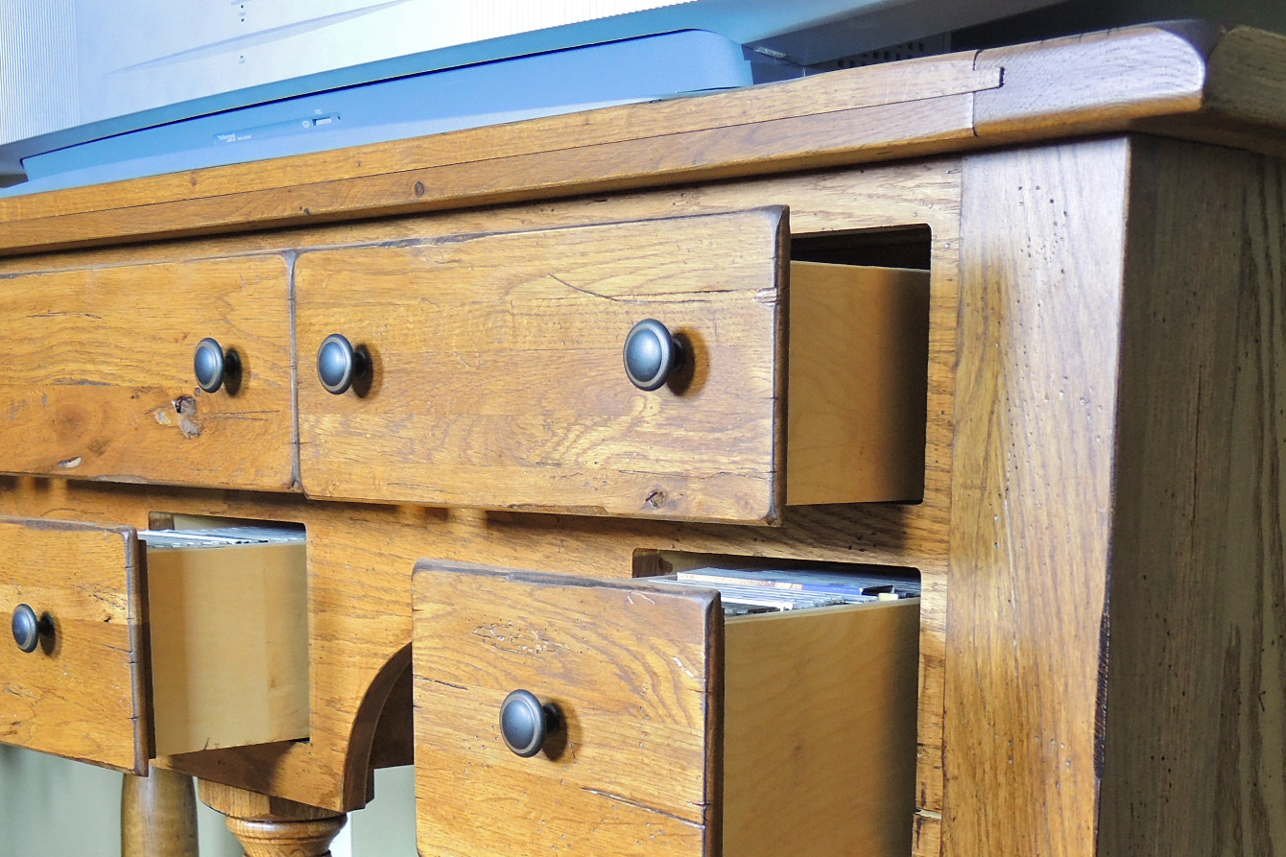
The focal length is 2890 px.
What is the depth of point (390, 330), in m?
1.875
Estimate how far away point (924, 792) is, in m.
1.680
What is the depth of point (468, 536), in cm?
194.9
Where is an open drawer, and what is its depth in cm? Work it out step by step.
Location: (612, 370)
Edge pixels: (302, 364), (921, 376)
Apparent size = √((921 - 302)² + (376 - 364)²) = 619 px
Real size ≈ 36.6 cm
Distance from the camera = focal length · real size / apparent size = 2890 · 36.6 / 619 = 170.9 cm
